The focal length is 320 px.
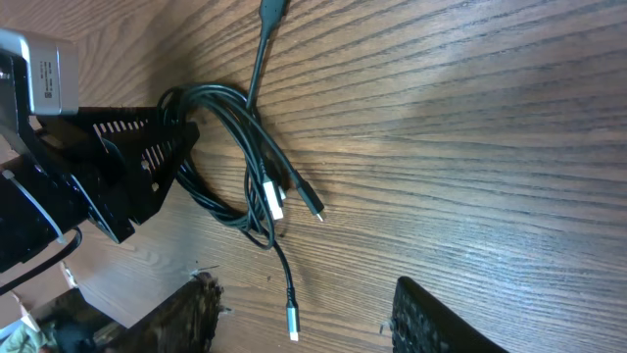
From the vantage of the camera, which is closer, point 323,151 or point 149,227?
point 323,151

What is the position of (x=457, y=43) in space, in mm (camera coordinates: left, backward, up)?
(-72, -155, 64)

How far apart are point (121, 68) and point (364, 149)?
0.886ft

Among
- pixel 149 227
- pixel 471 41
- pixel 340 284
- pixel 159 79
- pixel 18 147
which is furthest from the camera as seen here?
pixel 149 227

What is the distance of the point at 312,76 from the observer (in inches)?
8.10

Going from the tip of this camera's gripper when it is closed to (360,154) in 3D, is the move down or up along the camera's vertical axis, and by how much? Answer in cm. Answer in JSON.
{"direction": "up", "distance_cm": 4.8}

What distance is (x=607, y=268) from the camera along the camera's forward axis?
15.7 centimetres

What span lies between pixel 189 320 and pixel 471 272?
18.3cm

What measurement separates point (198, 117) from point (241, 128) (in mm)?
66

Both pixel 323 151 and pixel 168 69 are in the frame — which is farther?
pixel 168 69

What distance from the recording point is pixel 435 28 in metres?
0.157

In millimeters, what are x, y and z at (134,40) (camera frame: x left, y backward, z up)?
(163, -292, 124)

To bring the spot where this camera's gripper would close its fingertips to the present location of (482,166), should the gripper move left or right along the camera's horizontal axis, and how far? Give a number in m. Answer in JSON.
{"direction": "right", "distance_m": 0.093}

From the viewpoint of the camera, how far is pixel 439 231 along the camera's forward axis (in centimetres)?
20.0

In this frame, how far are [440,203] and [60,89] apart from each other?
0.232 metres

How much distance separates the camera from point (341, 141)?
21.3 cm

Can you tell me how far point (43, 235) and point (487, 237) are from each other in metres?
0.265

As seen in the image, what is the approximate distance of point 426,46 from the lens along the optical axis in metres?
0.162

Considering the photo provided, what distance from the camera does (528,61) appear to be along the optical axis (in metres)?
0.142

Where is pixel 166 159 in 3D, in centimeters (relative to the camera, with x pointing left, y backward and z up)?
(11.1, -24.4, 1.2)

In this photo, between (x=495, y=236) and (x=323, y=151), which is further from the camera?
(x=323, y=151)

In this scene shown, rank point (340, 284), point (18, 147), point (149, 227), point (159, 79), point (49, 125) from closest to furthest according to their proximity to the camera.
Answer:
point (18, 147) → point (49, 125) → point (340, 284) → point (159, 79) → point (149, 227)

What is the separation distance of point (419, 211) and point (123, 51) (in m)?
0.308

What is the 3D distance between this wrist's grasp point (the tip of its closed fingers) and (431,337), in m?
0.037

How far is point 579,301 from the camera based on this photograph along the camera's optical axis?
170 mm

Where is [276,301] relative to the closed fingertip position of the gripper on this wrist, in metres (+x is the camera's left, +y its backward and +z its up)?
(0.036, -0.238, -0.098)

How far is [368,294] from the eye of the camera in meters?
0.255
